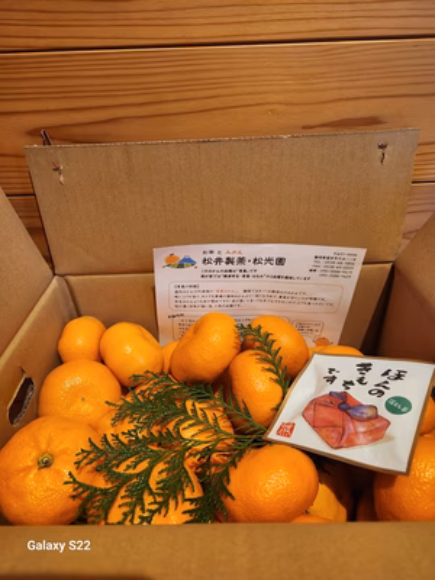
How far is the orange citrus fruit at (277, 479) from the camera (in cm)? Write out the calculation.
Edge pixels: (228, 485), (318, 484)
Real size: about 6.0 cm
Size in pixels = sqrt((318 - 228)^2 + (485 - 484)^2) = 90 px
Focal length: about 390 px
Distance from the camera = focal length * real size / size in pixels = 390 * 6.0 / 90 = 26.0 cm
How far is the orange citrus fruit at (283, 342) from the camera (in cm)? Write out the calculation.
Edge pixels: (250, 322), (307, 361)
Real size: about 6.5 cm
Size in pixels = sqrt((307 - 250)^2 + (361 - 322)^2) = 69 px
Distance from the camera = focal length * real size / size in pixels = 390 * 6.5 / 69 = 36.7 cm
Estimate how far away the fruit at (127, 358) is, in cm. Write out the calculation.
Edge pixels: (118, 322), (141, 374)
Real size: about 5.3 cm
Size in pixels = sqrt((141 - 118)^2 + (374 - 322)^2) = 57 px
Distance from the camera = focal length * real size / size in pixels = 390 * 5.3 / 57 = 36.3 cm
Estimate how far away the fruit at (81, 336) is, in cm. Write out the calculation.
Edge pixels: (59, 339), (100, 339)
Real size: about 4.1 cm
Size in pixels = 100 - 59 = 41 px
Distance from the camera = focal length * real size / size in pixels = 390 * 4.1 / 41 = 39.0 cm
